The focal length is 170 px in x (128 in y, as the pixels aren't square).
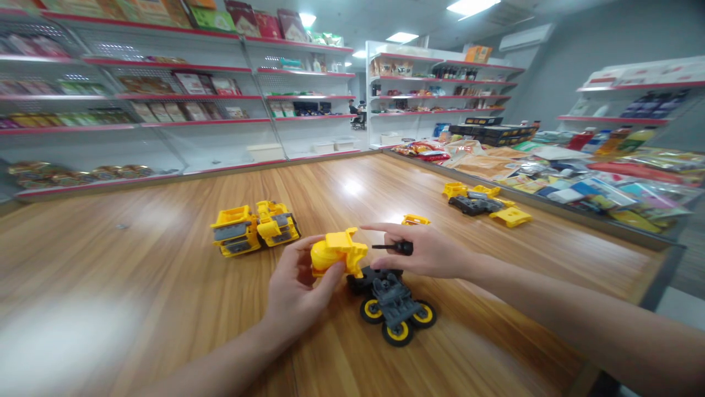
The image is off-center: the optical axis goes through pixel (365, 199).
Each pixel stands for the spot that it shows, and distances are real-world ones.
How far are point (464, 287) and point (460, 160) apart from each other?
2.012 ft

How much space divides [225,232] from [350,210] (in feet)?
0.816

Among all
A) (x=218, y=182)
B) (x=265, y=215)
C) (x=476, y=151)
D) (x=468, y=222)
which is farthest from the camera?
(x=476, y=151)

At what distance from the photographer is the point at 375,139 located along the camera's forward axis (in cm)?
312.3

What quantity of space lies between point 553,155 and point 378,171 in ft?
2.155

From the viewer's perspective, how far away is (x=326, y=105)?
8.061 ft

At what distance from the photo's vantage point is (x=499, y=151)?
703 mm

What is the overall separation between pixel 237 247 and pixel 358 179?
0.427 metres

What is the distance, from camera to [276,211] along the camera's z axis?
0.337 meters

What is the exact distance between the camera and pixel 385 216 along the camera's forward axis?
411 mm

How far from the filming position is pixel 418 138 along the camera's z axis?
366.4cm

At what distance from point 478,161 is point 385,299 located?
68.6 cm

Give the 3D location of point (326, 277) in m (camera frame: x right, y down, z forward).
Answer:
(-0.043, 0.114, 0.188)

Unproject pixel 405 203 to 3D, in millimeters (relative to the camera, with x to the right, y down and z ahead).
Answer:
(105, 15, 457)

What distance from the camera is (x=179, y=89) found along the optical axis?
1659 millimetres

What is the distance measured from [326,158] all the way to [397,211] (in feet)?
1.977

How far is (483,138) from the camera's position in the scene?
797 mm

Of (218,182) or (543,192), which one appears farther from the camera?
(218,182)

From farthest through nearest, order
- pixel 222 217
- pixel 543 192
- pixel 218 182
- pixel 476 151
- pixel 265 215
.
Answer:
pixel 476 151, pixel 218 182, pixel 543 192, pixel 222 217, pixel 265 215

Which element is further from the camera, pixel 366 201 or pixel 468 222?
pixel 366 201

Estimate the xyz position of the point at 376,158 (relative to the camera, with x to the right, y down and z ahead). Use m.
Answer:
(0.050, -0.257, 0.818)

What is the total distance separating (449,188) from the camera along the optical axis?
18.66 inches

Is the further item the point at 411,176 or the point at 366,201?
the point at 411,176
